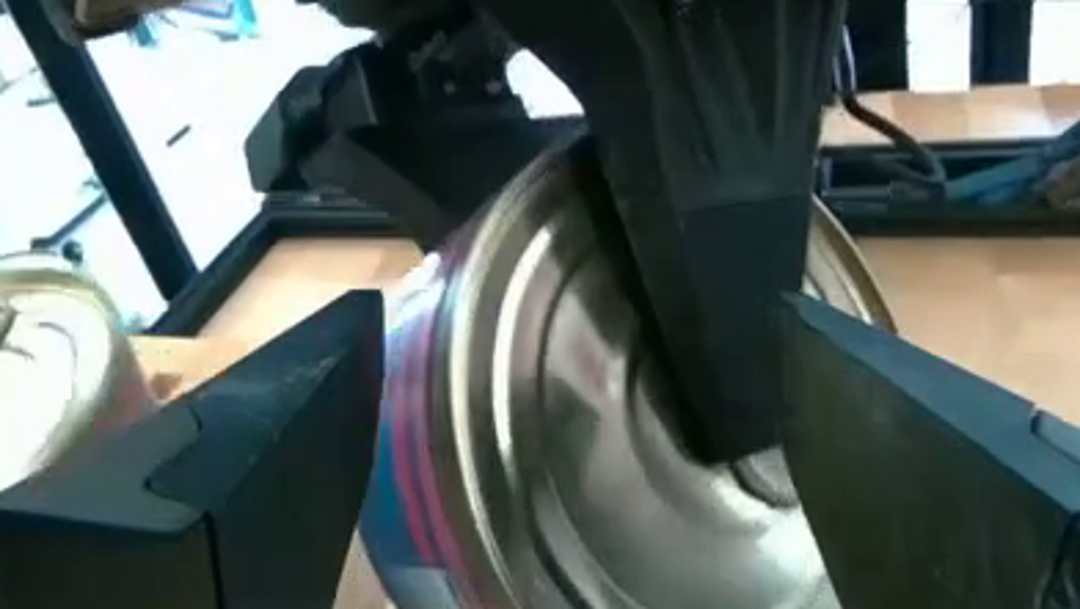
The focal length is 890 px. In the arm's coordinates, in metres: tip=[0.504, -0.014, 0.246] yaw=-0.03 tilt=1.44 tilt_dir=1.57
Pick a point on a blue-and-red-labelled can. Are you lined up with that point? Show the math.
Blue-and-red-labelled can: pixel (574, 549)
Going straight down, the gripper lands at: (606, 441)
Gap right in the image ≈ -0.007 m
Gap up in the image ≈ -0.010 m
Image right, in the arm's axes = (cos(yaw), sin(yaw)) = (cos(-0.03), sin(-0.03)) = (1.000, -0.030)
Image up, in the arm's axes = (-sin(yaw), cos(yaw)) = (0.030, 1.000)
Move = gap right × image right + gap up × image up = -0.007 × (1.000, -0.030) + (-0.010) × (0.030, 1.000) = (-0.007, -0.010) m
Goal = tip + move = (0.504, -0.014) + (-0.007, -0.010) = (0.497, -0.024) m
Distance to move = √((-0.007)² + (-0.010)²) = 0.012 m
Lined up (within 0.02 m)? 0.012 < 0.02, so yes
